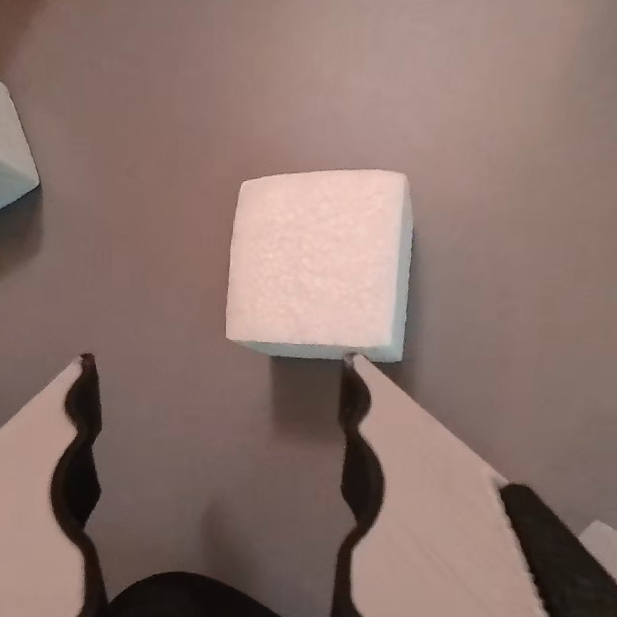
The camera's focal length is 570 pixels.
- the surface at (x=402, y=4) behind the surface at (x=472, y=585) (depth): 15.5 centimeters.
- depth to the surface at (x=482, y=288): 20.7 centimeters.
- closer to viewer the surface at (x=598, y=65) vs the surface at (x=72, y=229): The surface at (x=598, y=65).
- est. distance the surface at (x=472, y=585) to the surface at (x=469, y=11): 20.1 centimeters.
